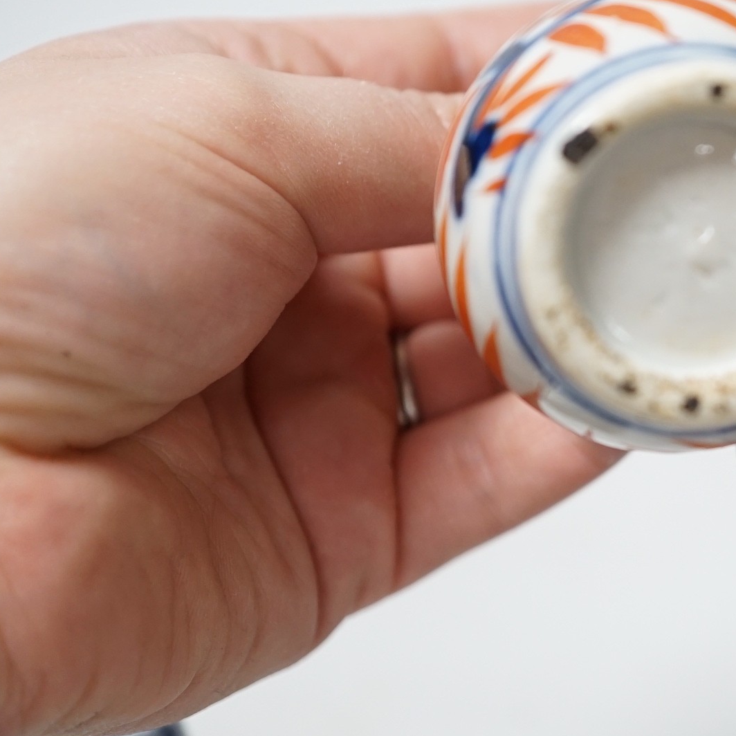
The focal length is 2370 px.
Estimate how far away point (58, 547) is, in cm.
31.2
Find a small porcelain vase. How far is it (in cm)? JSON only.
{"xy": [669, 214], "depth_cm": 27.1}
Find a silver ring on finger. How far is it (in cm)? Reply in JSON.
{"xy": [403, 382], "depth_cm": 39.9}
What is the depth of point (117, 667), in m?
0.322
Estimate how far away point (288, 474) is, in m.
0.368
